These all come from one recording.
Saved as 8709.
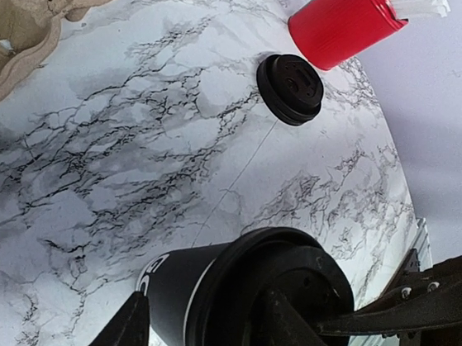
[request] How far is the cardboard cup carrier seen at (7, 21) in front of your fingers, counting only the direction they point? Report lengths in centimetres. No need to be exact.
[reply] ~13 cm
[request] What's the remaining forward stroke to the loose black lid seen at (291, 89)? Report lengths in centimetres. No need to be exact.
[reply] ~23 cm
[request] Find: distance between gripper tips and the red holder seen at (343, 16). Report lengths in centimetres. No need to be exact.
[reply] ~37 cm
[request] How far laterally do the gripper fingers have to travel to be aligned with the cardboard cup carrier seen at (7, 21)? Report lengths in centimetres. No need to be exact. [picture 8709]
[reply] left by 15 cm
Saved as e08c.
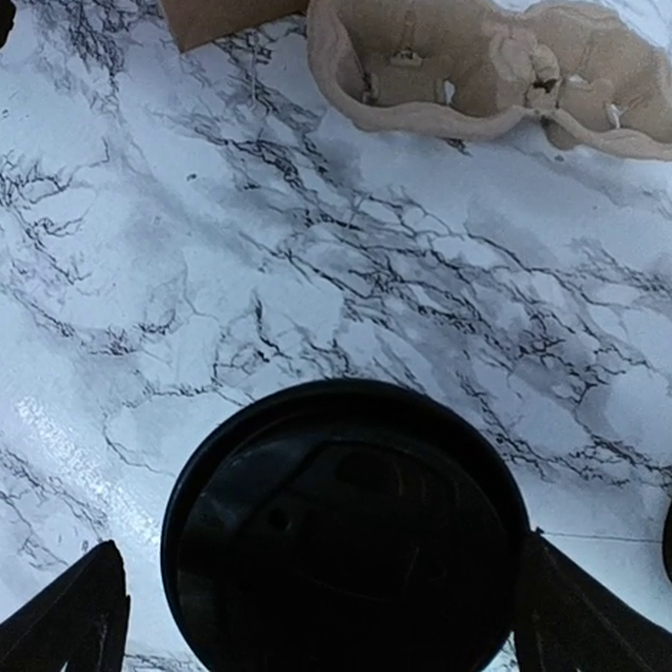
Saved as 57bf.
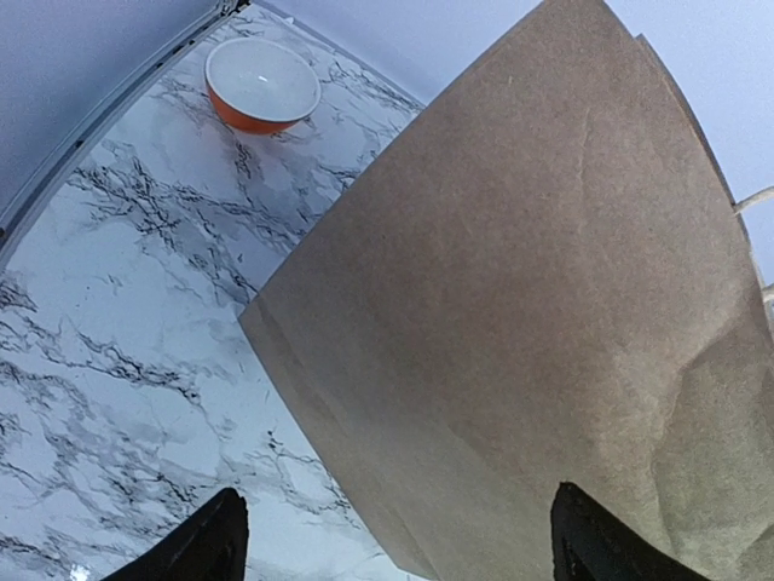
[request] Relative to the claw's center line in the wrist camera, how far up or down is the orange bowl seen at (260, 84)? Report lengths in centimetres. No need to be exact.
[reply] up by 13 cm
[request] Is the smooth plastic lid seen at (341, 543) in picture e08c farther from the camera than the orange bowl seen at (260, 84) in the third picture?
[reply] no
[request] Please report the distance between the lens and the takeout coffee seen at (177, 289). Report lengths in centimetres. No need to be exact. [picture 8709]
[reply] ~11 cm
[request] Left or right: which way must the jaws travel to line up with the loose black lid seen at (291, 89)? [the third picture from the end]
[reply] right
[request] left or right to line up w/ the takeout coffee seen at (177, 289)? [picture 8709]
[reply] left
